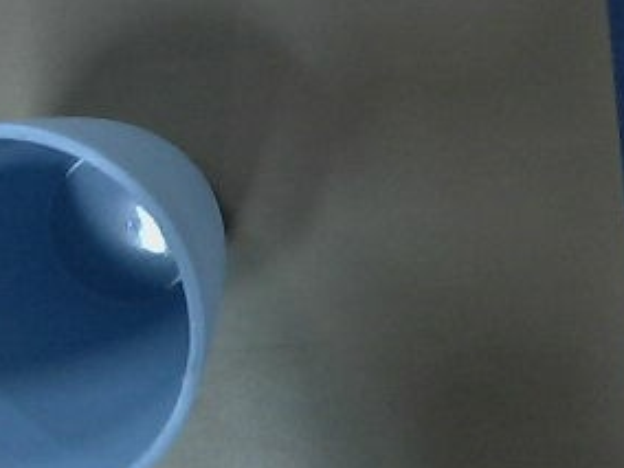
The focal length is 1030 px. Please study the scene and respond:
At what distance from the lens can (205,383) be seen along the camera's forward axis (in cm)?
31.6

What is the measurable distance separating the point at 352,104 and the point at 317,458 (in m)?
0.108

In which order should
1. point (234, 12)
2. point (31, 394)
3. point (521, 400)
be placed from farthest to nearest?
point (521, 400) > point (234, 12) > point (31, 394)

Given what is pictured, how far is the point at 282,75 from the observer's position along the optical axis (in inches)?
11.46

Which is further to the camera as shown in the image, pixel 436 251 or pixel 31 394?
pixel 436 251

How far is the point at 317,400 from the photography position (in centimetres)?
31.4

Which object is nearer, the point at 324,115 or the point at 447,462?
the point at 324,115

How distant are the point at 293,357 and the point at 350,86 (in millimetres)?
83

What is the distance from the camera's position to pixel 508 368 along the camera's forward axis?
1.012 feet

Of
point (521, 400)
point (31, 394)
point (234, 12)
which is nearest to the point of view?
point (31, 394)

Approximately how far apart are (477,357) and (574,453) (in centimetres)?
4.2

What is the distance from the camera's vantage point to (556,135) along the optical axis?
291 millimetres

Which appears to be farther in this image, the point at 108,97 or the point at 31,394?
the point at 108,97

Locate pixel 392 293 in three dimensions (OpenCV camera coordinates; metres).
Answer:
(0.024, 0.017, 0.305)

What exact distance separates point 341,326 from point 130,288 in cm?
6.5

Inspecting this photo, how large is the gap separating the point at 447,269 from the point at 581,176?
4.7 cm

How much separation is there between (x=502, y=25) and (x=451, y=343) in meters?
0.094

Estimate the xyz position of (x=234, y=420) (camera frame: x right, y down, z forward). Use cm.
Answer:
(-2.4, 5.6, 31.7)

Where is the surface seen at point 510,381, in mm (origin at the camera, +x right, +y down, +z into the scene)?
(59, 43, 310)

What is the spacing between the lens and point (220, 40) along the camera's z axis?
0.290m

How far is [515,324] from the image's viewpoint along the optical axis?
12.01 inches

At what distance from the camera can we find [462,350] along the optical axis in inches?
12.13

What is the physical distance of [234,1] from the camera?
0.287 metres
